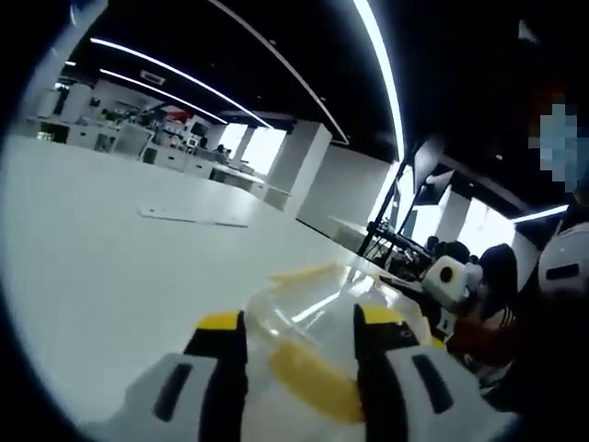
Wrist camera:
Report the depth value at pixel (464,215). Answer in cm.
348.0

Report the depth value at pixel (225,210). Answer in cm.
56.0

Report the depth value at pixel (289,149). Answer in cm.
449.2

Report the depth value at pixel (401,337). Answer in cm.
6.2

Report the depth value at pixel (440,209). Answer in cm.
383.0

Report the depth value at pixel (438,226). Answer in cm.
381.3

